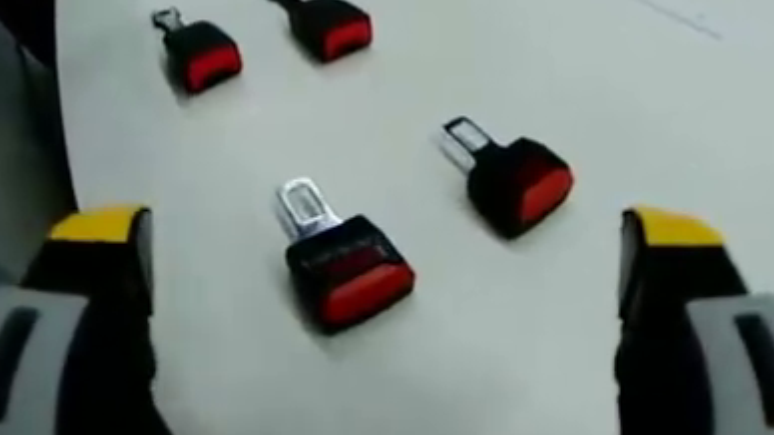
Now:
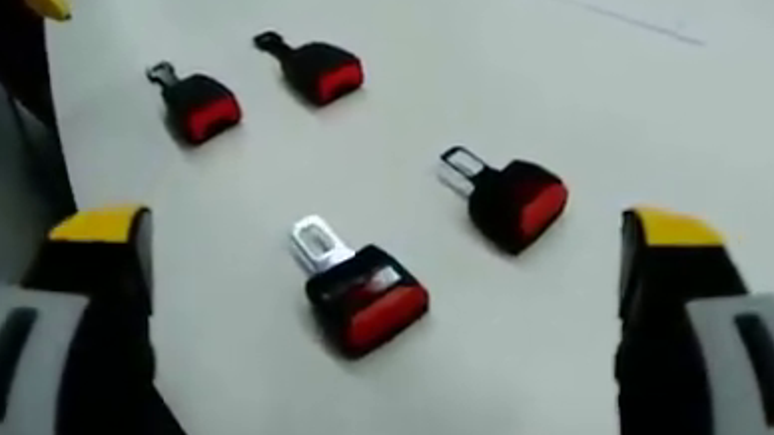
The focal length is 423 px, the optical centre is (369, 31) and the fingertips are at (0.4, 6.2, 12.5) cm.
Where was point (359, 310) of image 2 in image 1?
[340, 284]
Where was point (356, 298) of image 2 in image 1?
[338, 270]
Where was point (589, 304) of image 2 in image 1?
[584, 297]
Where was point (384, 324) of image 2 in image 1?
[365, 301]
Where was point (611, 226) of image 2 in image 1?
[611, 224]
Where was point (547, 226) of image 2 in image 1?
[547, 213]
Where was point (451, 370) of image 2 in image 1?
[436, 354]
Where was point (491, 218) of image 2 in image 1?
[490, 199]
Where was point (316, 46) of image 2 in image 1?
[326, 0]
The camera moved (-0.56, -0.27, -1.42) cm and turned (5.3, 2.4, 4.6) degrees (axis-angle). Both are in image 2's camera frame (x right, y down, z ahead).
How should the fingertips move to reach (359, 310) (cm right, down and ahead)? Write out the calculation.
Same point in image 1: (340, 284)
Lens distortion: too large to triangulate
Estimated depth ≈ 16.1 cm
Right of the camera ≈ -0.5 cm
Down from the camera ≈ 12.6 cm
From the fingertips = (right, down, depth) - fingertips = (-0.5, 12.6, 16.1) - (0.4, 6.2, 12.5) = (-0.9, 6.4, 3.6) cm
Would the fingertips close on that exact spot? no
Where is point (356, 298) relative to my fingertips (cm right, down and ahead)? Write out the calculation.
Same point in image 1: (338, 270)
Lens distortion: too large to triangulate
Estimated depth ≈ 16.7 cm
Right of the camera ≈ -0.6 cm
Down from the camera ≈ 12.3 cm
From the fingertips = (right, down, depth) - fingertips = (-0.6, 12.3, 16.7) - (0.4, 6.2, 12.5) = (-1.0, 6.1, 4.2) cm
Would the fingertips close on that exact spot? no
